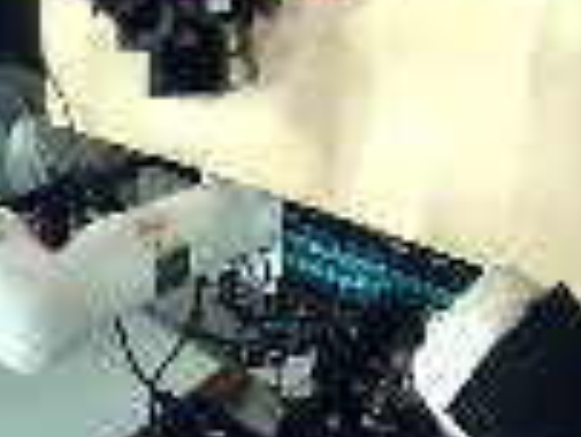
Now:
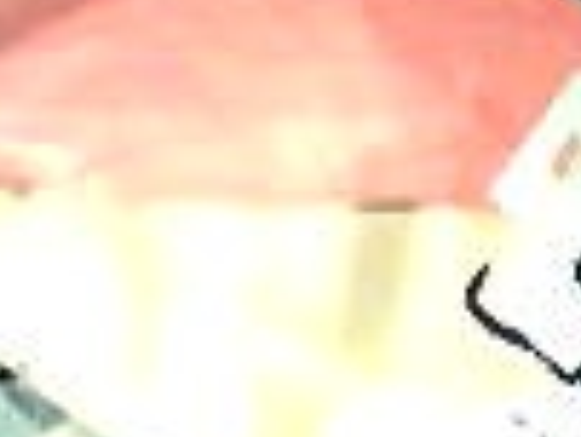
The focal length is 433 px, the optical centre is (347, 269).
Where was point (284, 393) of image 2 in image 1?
[460, 44]
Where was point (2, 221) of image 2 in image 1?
out of view
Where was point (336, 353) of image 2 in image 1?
out of view
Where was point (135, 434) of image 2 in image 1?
[283, 160]
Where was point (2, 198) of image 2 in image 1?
out of view
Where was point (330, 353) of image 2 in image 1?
out of view
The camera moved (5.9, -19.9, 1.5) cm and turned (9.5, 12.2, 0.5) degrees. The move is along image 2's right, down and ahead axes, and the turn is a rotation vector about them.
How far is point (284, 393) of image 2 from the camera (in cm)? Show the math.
Match in image 1: (460, 44)
Lens distortion: too large to triangulate
Depth by eye ≈ 30.0 cm
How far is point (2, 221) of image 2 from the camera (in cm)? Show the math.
Match in image 1: out of view, so can't triangulate
Depth by eye ≈ 38.3 cm
